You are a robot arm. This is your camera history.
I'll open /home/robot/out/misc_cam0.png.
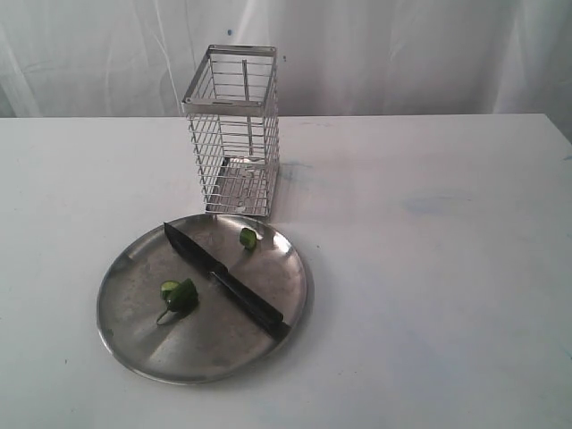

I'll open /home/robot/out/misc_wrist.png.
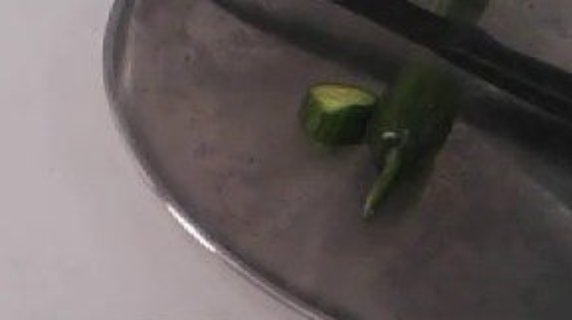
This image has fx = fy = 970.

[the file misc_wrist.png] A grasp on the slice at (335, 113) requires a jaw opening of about 2.5cm.
